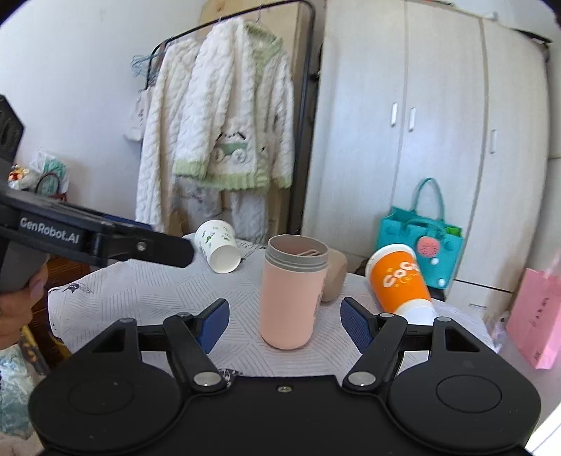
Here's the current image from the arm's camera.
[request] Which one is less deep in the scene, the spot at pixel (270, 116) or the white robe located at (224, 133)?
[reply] That would be the white robe located at (224, 133).
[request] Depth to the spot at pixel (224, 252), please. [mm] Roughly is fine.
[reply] 401 mm.
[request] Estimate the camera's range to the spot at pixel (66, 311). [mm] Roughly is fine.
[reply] Somewhere near 242 mm.
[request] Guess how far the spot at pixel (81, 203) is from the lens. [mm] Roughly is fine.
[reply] The depth is 1063 mm.
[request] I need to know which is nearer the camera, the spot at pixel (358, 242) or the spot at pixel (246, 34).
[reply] Closer: the spot at pixel (246, 34)
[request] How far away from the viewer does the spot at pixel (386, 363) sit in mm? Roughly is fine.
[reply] That's 61 mm.
